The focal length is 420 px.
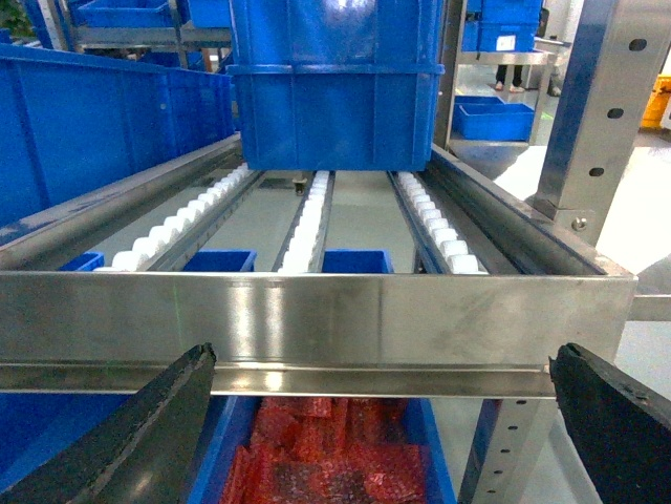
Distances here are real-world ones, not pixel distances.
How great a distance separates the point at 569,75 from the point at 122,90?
1.866ft

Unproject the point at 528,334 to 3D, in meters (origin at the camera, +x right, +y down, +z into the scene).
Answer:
(0.126, 0.049, 0.284)

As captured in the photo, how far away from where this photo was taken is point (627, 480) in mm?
77

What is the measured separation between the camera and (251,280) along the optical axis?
280 millimetres

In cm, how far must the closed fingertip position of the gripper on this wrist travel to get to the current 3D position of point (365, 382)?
21.9

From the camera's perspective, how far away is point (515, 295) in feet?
0.894

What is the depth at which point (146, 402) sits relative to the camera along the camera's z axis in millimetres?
78

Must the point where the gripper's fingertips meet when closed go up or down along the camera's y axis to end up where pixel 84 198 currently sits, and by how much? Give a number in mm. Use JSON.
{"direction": "up", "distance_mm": 88}

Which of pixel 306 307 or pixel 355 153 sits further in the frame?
pixel 355 153

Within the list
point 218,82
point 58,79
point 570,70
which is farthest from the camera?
point 218,82

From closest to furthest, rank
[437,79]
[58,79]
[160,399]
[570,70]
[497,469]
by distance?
[160,399] → [570,70] → [58,79] → [497,469] → [437,79]

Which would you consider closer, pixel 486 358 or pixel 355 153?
pixel 486 358

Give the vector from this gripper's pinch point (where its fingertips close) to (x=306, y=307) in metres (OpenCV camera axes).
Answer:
(-0.033, 0.008, 0.185)

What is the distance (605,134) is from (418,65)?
37.9cm

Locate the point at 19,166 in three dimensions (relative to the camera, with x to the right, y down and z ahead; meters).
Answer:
(-0.328, -0.097, 0.427)

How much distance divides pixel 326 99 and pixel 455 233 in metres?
0.356

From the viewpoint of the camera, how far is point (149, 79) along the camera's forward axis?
0.696 metres

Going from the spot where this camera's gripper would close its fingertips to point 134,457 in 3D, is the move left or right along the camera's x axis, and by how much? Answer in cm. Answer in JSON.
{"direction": "left", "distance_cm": 4.3}

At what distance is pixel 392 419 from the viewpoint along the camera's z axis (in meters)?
0.772

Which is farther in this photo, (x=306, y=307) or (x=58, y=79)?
(x=58, y=79)

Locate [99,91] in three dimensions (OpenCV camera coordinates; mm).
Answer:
(-312, -218, 539)

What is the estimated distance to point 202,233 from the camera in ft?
1.639

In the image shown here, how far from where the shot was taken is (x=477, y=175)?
23.08 inches

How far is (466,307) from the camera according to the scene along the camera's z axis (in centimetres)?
27.8

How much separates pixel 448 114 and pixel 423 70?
0.457m

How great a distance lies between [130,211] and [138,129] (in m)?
0.210

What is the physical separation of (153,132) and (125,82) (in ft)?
0.305
